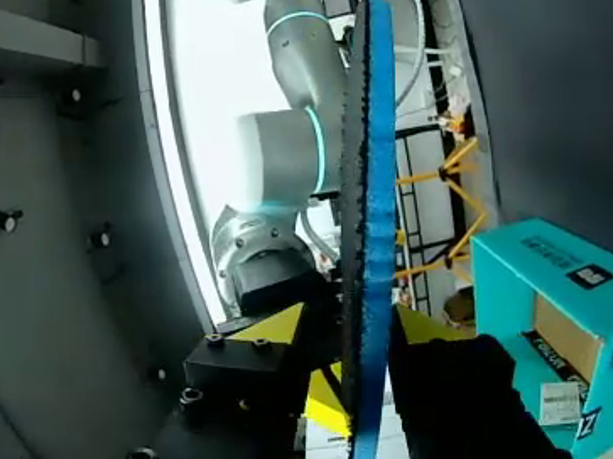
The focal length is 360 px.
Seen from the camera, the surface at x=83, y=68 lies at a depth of 2365 mm.
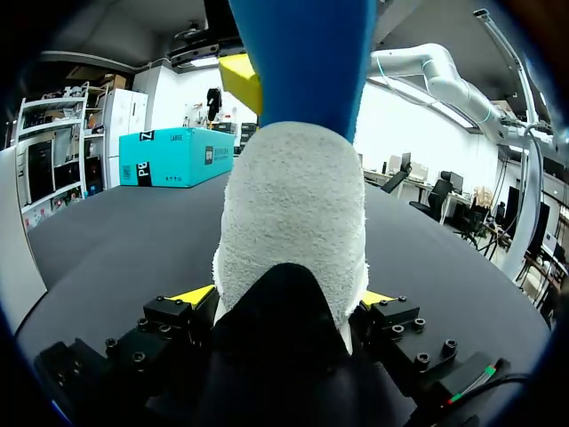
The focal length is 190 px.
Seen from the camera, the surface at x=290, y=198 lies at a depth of 67 mm.
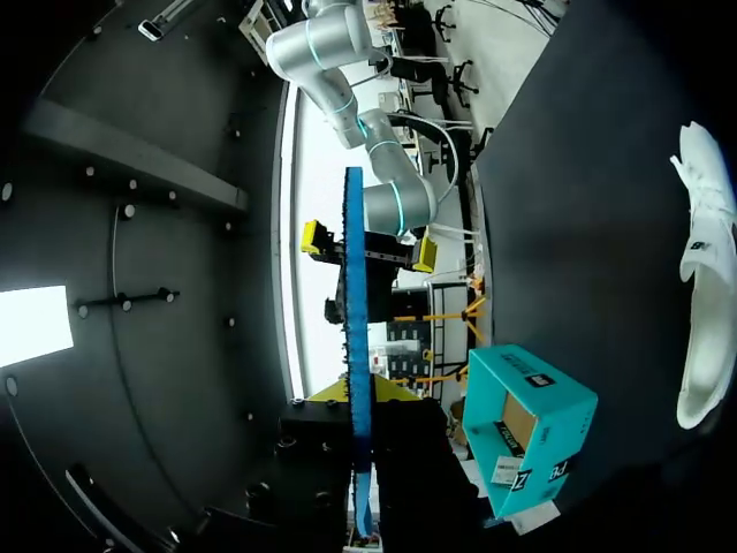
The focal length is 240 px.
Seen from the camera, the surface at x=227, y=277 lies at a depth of 2958 mm.
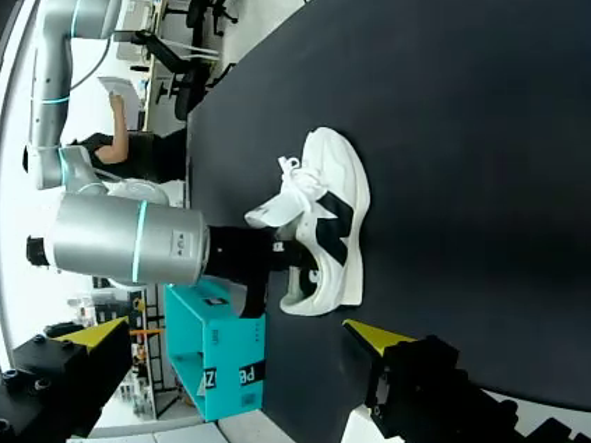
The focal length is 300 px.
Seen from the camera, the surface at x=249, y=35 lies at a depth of 2334 mm.
